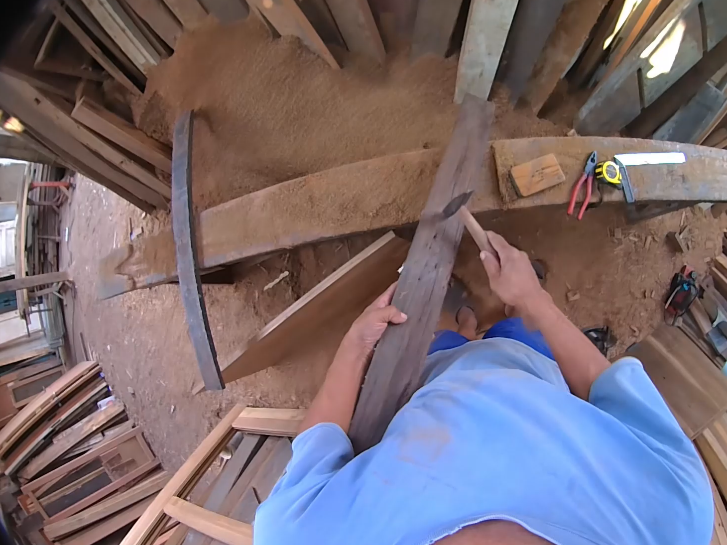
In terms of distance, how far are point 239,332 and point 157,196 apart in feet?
3.395

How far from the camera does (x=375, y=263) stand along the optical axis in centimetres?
89.6

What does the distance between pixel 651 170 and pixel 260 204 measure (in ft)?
3.585

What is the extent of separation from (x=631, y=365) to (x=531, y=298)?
0.629ft

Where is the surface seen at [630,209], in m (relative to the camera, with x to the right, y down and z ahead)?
(1.162, -0.307, 0.955)

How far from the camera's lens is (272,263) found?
4.959ft

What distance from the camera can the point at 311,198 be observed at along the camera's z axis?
76.8cm

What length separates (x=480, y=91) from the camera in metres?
0.910

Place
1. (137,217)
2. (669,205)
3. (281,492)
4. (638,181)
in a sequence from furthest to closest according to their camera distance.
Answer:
1. (137,217)
2. (669,205)
3. (638,181)
4. (281,492)

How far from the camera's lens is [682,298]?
86.7cm

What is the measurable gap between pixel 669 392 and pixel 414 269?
4.433ft

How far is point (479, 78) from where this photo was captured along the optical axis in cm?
85.4

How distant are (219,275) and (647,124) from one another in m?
2.232

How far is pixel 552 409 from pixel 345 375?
1.059 feet

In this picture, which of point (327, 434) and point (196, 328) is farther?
point (196, 328)

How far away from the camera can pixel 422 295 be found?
0.529 meters

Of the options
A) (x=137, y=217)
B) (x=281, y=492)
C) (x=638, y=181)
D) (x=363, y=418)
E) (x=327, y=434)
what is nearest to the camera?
(x=281, y=492)

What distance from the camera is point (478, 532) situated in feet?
0.488

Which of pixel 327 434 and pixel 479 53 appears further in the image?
pixel 479 53

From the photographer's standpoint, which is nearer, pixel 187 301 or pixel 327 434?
pixel 327 434

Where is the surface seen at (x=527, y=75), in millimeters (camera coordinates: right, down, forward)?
(561, -739, 833)

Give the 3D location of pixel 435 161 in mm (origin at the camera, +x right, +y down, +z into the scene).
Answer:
(165, -269, 691)

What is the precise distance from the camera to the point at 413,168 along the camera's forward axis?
0.699m
